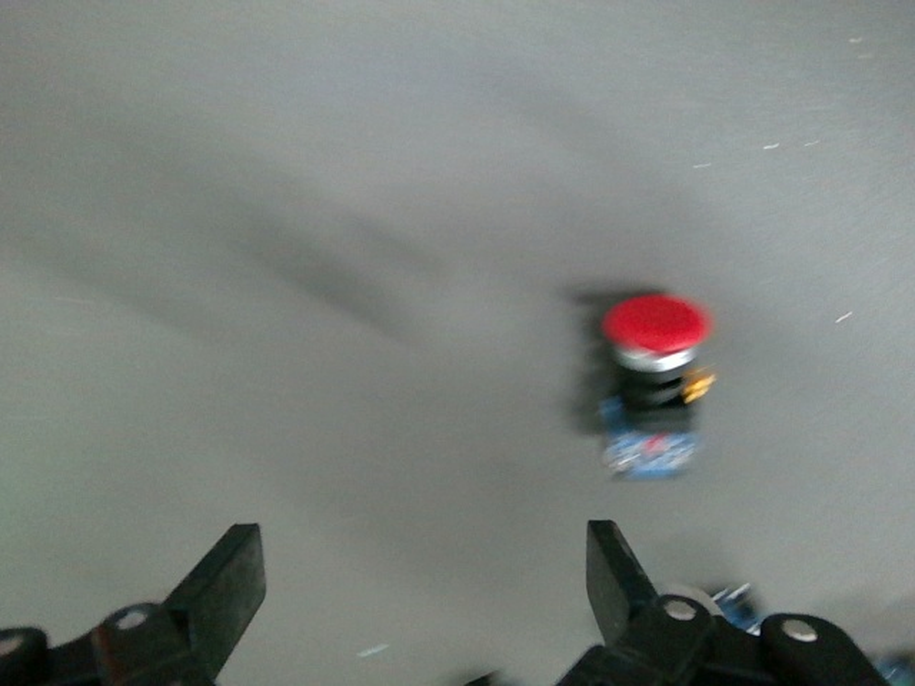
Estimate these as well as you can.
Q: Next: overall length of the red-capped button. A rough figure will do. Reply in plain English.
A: Somewhere around 0.04 metres.
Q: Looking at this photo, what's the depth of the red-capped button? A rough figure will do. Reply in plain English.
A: Approximately 0.23 metres.
